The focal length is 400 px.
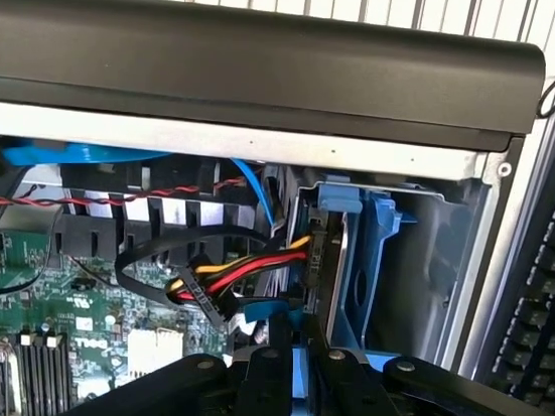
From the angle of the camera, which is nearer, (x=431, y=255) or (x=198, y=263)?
(x=198, y=263)

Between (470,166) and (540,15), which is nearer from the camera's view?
(470,166)

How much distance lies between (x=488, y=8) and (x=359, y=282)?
0.741 ft

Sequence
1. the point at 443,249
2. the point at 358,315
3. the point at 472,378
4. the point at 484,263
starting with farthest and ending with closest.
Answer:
the point at 472,378 → the point at 358,315 → the point at 443,249 → the point at 484,263

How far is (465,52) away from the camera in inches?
5.36

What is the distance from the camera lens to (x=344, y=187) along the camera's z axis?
0.159m

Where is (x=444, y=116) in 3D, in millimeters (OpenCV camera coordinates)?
(57, -31, 136)

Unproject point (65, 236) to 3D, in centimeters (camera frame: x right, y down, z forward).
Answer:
(-12.1, 1.6, 22.1)

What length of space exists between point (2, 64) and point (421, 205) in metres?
0.182

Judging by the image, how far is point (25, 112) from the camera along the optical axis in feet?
0.430

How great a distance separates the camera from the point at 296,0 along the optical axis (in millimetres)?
285

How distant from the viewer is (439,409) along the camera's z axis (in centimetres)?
9.5

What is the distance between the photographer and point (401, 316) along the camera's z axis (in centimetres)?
21.6

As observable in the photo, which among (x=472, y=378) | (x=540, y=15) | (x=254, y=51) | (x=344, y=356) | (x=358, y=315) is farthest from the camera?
(x=472, y=378)

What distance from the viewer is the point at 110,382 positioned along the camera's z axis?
33.7cm

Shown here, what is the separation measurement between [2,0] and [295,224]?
12.8 centimetres

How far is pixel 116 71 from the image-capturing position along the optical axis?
0.128m

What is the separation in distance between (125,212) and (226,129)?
4.36 inches

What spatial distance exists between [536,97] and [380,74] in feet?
0.178

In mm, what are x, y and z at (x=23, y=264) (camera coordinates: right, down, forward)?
(-201, 45, 304)

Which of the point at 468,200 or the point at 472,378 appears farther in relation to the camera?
the point at 472,378

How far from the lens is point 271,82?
0.131 m

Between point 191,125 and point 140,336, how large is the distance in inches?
9.55
